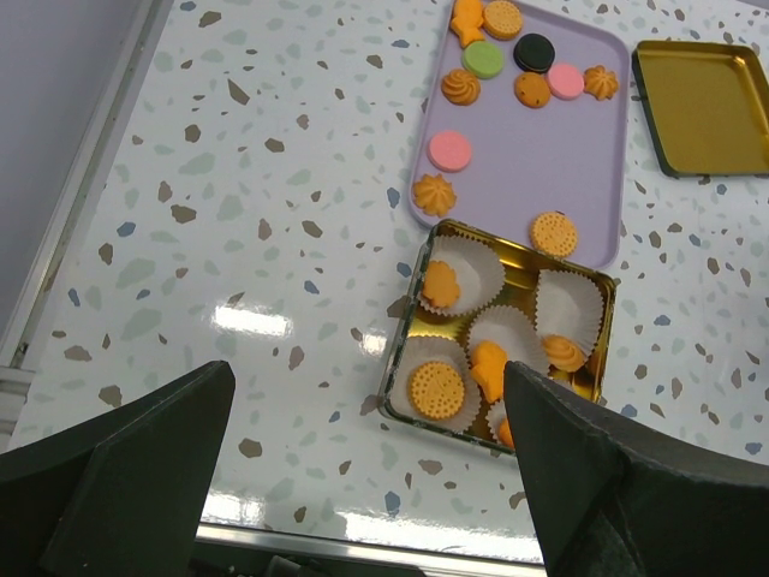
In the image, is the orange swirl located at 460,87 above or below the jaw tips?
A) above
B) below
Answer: A
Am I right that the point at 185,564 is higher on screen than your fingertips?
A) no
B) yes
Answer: A
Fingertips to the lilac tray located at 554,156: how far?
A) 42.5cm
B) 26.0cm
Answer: A
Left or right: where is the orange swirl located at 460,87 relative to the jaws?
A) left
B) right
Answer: B
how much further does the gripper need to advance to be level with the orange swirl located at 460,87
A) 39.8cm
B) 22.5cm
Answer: A
